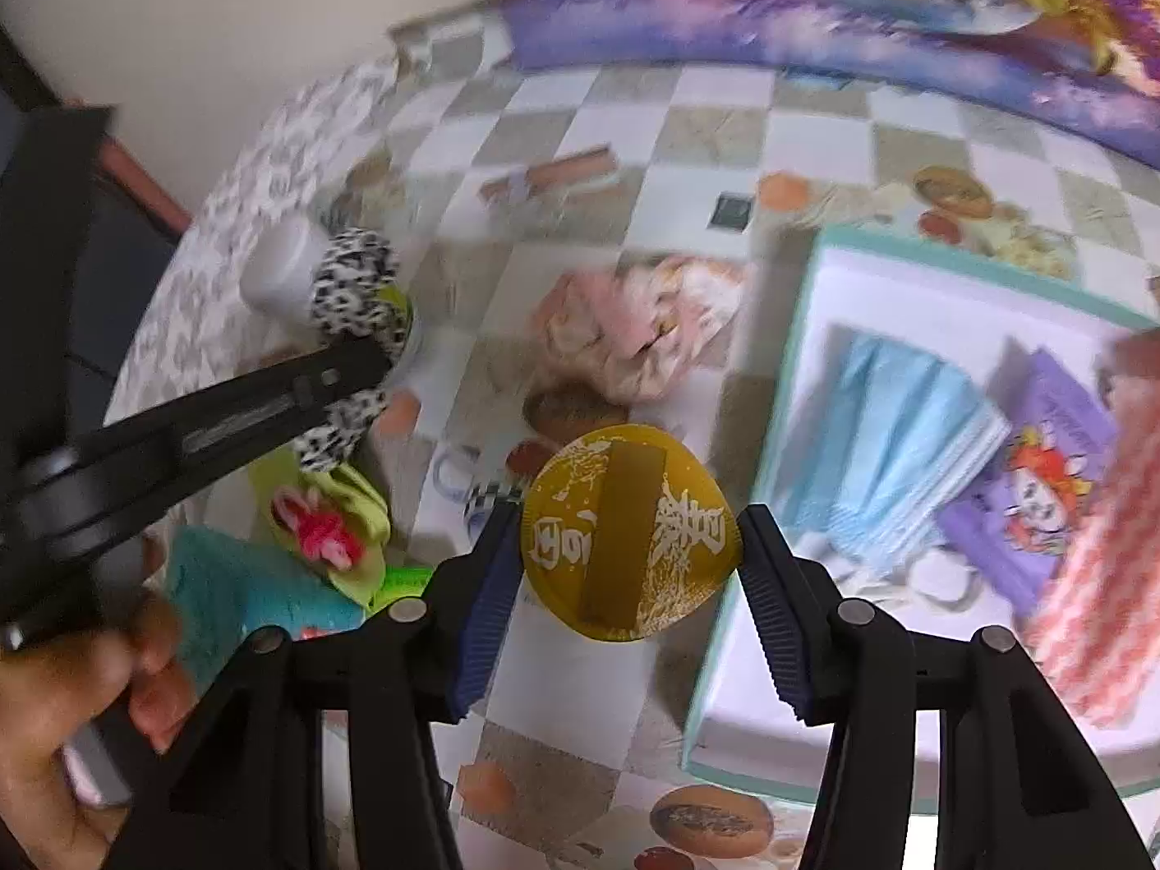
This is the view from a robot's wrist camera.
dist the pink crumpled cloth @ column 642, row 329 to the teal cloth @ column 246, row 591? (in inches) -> The distance of the pink crumpled cloth @ column 642, row 329 from the teal cloth @ column 246, row 591 is about 7.8 inches.
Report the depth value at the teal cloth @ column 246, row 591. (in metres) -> From the lens, the teal cloth @ column 246, row 591 is about 0.145 metres away.
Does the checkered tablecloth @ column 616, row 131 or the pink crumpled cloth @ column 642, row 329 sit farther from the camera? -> Between the pink crumpled cloth @ column 642, row 329 and the checkered tablecloth @ column 616, row 131, the one that lies farther from the camera is the checkered tablecloth.
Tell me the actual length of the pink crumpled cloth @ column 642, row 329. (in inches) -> The maximum extent of the pink crumpled cloth @ column 642, row 329 is roughly 3.4 inches.
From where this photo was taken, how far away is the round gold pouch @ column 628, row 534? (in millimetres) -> The distance from the camera to the round gold pouch @ column 628, row 534 is 107 millimetres.
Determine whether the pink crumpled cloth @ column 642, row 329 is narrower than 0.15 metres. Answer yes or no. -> Yes
